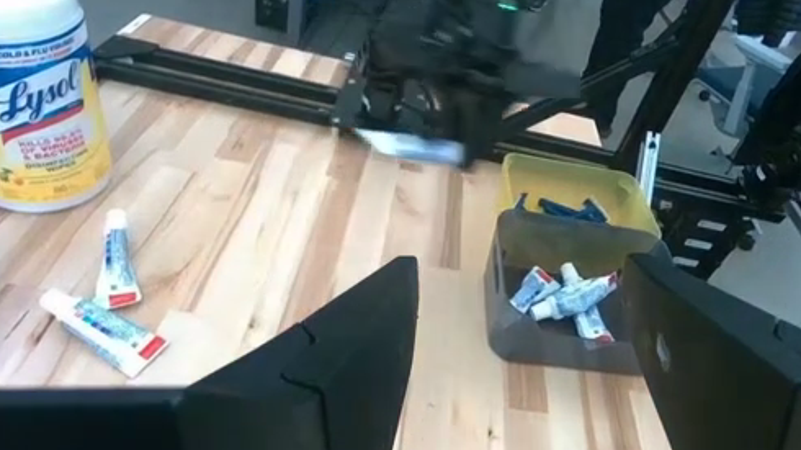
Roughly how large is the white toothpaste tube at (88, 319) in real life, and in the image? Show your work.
Physical span: about 10.5 cm
Edges: (47, 291), (150, 360)
Apparent span = sqrt((150 - 47)^2 + (360 - 291)^2) = 124 px
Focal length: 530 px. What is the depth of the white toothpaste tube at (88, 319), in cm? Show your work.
Depth = focal length * physical span / apparent span = 530 * 10.5 / 124 = 44.9 cm
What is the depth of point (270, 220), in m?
0.581
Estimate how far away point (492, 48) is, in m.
0.366
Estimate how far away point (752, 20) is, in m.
2.901
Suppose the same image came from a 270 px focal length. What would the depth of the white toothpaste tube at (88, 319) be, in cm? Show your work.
Depth = focal length * physical span / apparent span = 270 * 10.5 / 124 = 22.9 cm
